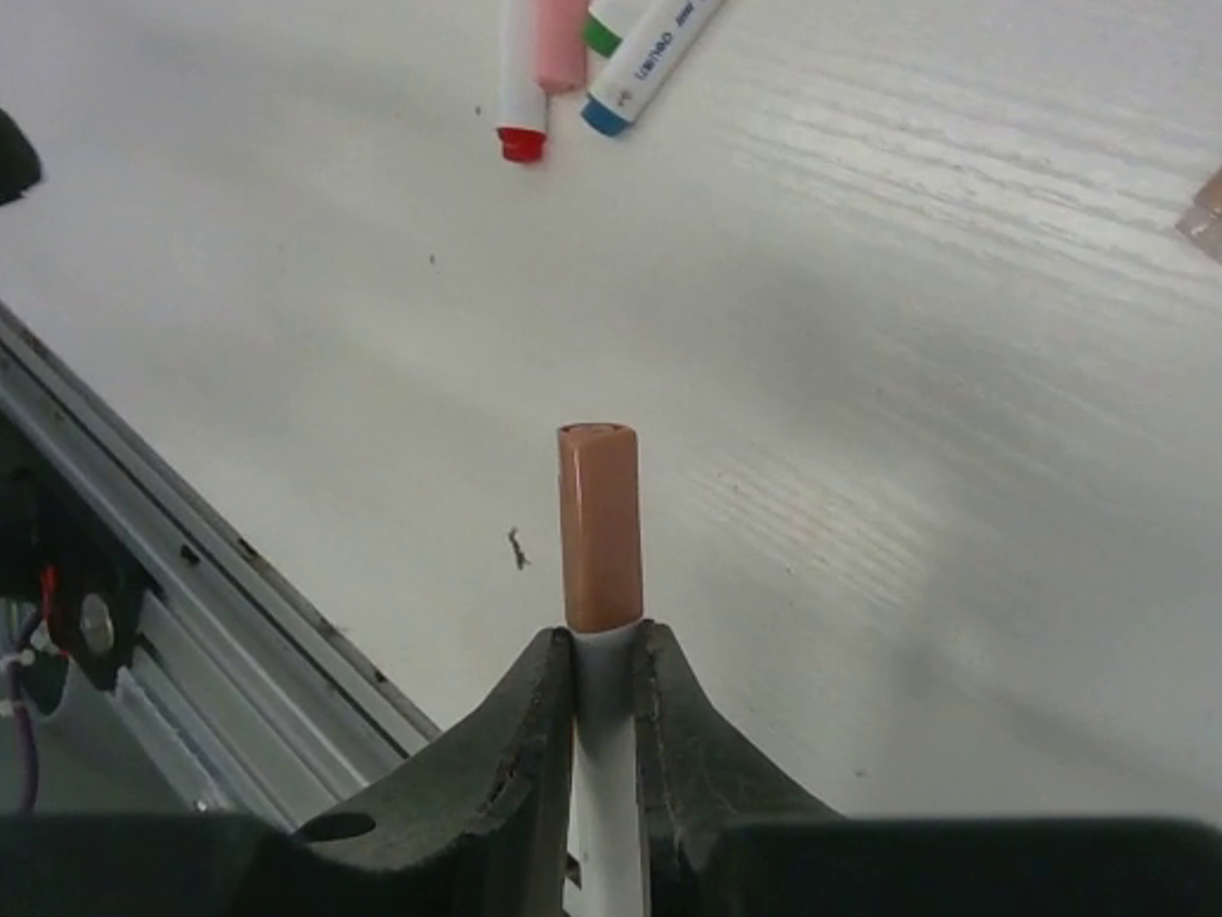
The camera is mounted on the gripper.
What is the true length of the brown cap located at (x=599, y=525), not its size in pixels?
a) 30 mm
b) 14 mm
a)
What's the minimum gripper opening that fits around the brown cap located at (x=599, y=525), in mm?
11 mm
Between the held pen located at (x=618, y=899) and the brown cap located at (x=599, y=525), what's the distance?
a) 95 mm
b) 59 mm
a)
